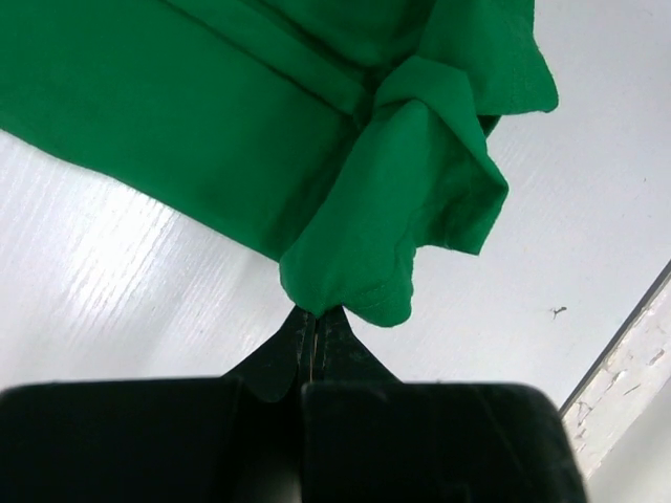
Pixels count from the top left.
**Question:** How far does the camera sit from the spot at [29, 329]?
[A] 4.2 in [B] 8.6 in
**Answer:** B

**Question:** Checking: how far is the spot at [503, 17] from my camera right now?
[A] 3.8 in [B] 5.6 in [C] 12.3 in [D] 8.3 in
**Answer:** B

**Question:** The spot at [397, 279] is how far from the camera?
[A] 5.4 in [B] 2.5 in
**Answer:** A

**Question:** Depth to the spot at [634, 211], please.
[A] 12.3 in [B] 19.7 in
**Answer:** A

